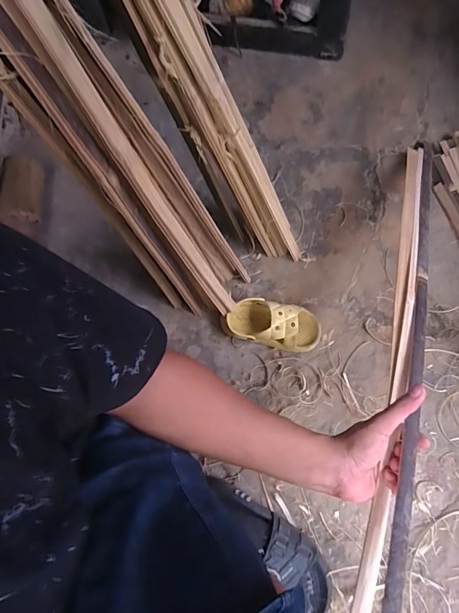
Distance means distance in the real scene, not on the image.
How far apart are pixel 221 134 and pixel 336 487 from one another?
448 millimetres

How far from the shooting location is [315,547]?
57.8cm

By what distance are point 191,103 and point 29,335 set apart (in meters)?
0.39

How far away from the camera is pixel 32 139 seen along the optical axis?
0.92 m

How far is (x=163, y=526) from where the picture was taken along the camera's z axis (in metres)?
0.30

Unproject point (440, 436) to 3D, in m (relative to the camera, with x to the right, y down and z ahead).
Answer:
(0.371, 0.229, 0.632)

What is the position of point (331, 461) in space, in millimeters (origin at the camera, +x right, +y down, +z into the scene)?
(111, 166, 396)

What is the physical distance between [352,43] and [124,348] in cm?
97.9

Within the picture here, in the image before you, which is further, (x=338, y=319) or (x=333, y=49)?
(x=333, y=49)

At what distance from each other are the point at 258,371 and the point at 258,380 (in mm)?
17

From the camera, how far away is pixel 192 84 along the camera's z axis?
0.46 metres

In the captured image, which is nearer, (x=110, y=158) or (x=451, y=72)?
(x=110, y=158)

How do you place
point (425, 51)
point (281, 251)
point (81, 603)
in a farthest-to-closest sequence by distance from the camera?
point (425, 51) > point (281, 251) > point (81, 603)

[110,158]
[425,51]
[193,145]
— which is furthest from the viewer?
[425,51]

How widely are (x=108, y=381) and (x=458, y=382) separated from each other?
24.44 inches

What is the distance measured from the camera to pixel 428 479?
23.96 inches

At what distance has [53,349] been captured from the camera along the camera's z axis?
199 mm

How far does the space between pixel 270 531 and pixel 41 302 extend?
0.54 metres

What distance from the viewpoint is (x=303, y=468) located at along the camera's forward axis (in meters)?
0.40

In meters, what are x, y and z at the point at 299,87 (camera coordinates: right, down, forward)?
(0.171, -0.498, 0.913)

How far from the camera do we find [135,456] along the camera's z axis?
373 mm

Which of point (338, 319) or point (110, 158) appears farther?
point (338, 319)

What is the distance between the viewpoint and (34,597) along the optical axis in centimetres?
28.1
